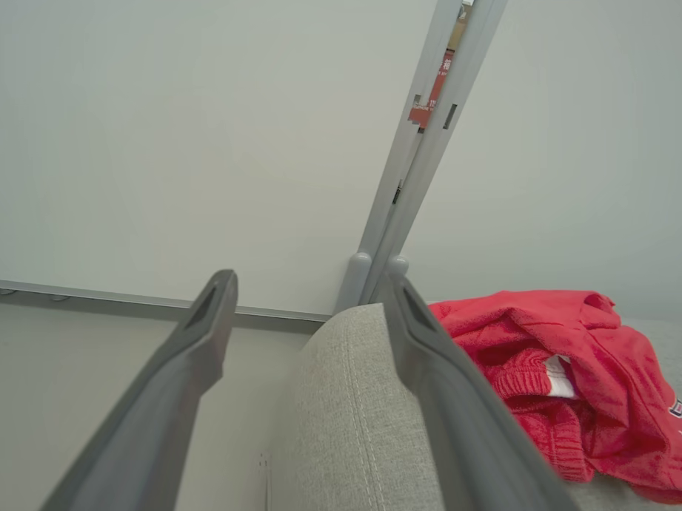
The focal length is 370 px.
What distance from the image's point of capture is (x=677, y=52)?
21.45 inches

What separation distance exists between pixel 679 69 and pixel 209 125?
68.5cm

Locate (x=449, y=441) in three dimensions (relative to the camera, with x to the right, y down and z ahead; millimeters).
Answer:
(19, 34, 68)

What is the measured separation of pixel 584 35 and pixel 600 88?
0.084 metres

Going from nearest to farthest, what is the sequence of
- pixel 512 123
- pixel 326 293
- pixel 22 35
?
pixel 22 35
pixel 512 123
pixel 326 293

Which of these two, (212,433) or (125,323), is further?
(125,323)

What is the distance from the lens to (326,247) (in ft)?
2.047

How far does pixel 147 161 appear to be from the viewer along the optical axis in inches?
19.81

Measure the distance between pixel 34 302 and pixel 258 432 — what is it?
1.649 feet

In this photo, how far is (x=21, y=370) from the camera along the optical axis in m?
0.512

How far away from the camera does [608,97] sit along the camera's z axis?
0.568 metres

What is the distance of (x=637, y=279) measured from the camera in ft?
2.515

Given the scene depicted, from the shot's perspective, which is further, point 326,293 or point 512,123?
point 326,293

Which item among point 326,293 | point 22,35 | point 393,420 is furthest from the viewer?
point 326,293

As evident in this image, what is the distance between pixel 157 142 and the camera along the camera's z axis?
492mm

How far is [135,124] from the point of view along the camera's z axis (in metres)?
0.474

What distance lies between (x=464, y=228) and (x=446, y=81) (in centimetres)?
24.0

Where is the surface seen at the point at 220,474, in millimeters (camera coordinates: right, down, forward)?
(-162, 297, 474)

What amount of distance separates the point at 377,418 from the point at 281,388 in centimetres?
37.3

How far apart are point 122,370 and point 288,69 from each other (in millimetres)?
536

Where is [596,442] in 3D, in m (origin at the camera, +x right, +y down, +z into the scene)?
(0.161, 0.118, 0.245)

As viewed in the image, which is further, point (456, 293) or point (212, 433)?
point (456, 293)

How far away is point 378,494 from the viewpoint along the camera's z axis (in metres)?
0.233
